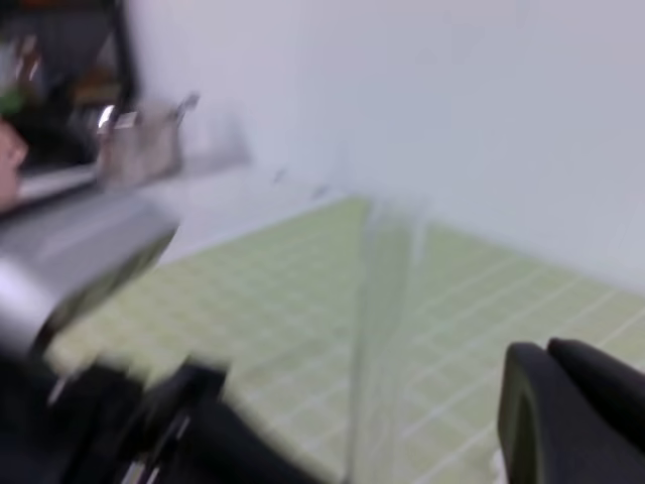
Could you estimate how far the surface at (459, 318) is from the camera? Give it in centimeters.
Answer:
About 73.2 cm.
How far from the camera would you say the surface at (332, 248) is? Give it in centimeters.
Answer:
About 93.5 cm.
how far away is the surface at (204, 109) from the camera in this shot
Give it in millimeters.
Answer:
About 1521 mm.
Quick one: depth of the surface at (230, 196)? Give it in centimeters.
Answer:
About 121.8 cm.
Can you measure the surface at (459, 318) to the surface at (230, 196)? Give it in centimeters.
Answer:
About 62.3 cm.
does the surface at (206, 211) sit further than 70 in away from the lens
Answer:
No.
